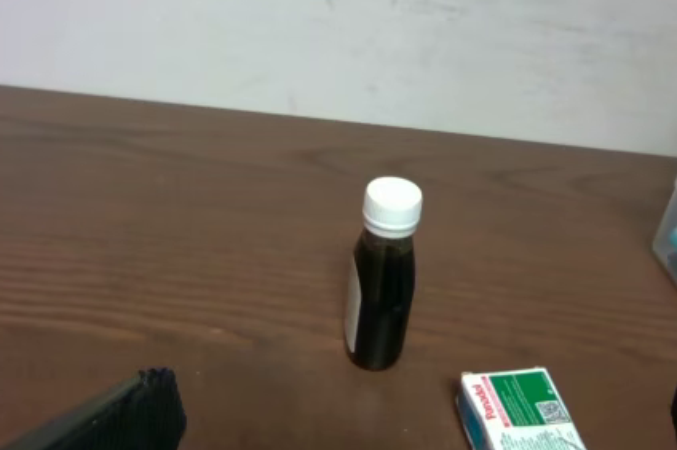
Any idea how wide the white cap is?
28 mm wide.
Grasp planning: width of the bottle?
Around 34 mm, I'd say.
